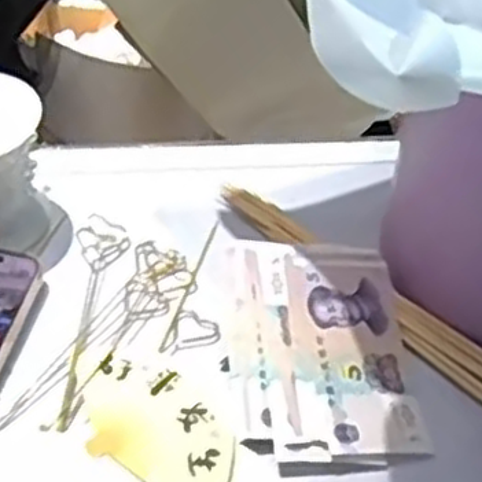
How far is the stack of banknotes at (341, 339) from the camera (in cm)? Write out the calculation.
Edge pixels: (328, 245), (328, 465)
Physical span ≈ 13.0 cm
Span in the image = 465 - 245 = 220 px
Focal length ≈ 900 px
Distance from the camera = focal length · physical span / span in the image = 900 · 13.0 / 220 = 53.2 cm
